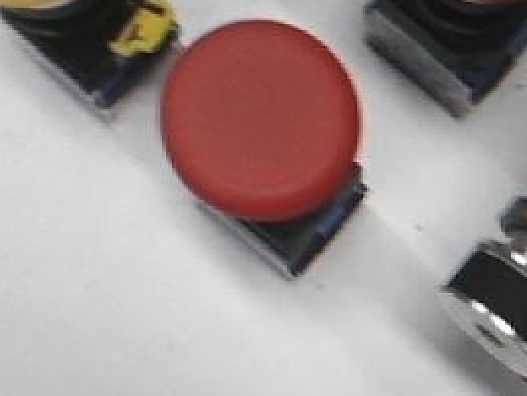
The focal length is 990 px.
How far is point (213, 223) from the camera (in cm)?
25.7
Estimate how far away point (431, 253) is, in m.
0.260
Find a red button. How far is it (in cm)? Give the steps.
Location: (261, 124)
Opposite edges: (162, 120), (360, 120)
Span in pixels = 360 - 162 = 198 px
True span: about 3.7 cm
Depth = focal length * true span / span in pixels = 990 * 3.7 / 198 = 18.5 cm
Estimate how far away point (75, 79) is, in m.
0.229
